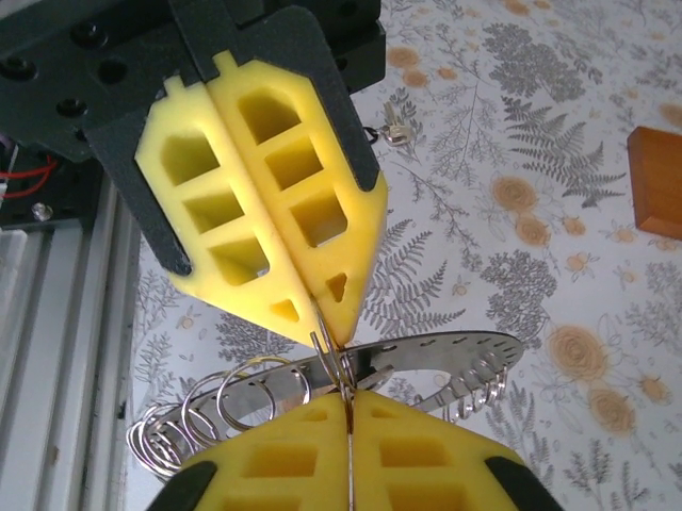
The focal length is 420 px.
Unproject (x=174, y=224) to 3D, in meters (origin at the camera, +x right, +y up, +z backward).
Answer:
(-0.036, 0.007, -0.088)

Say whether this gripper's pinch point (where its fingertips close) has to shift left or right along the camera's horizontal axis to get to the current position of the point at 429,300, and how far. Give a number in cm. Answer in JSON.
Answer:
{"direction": "right", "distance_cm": 6.3}

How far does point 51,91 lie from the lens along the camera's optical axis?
0.090m

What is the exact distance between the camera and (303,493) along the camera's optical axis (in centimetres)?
5.8

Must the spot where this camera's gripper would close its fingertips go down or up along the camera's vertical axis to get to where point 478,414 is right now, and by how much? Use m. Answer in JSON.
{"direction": "down", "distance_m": 0.069}

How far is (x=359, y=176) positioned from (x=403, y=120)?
35.3cm

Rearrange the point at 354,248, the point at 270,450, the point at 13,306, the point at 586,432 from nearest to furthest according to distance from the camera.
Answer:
the point at 270,450 → the point at 354,248 → the point at 586,432 → the point at 13,306

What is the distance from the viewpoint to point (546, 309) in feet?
1.031

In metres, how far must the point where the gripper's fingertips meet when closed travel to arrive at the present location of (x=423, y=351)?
0.036

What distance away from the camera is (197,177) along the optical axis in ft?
0.282

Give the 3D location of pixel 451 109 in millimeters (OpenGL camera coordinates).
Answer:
(111, 152, -431)

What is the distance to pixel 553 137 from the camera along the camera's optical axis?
41.6cm

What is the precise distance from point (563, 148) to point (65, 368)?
46.2 centimetres

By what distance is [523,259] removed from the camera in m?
0.337

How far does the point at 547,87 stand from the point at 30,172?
513mm

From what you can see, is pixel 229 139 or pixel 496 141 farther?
pixel 496 141

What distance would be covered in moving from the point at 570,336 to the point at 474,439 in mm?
277

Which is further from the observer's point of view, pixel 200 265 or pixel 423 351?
pixel 423 351

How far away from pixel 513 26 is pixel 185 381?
552 mm

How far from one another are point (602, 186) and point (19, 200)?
0.505 metres

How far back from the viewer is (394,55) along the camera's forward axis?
476 mm

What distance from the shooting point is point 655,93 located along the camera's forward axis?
1.522 feet

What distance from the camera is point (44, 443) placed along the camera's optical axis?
25.0cm

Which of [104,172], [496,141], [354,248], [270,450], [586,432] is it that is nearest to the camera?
[270,450]

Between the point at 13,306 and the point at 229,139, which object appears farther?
the point at 13,306

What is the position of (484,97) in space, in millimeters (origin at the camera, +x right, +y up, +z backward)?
(150, 169, -444)

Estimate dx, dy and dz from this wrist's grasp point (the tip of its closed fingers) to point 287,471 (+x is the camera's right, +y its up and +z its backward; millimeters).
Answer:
(-11, -2, 21)
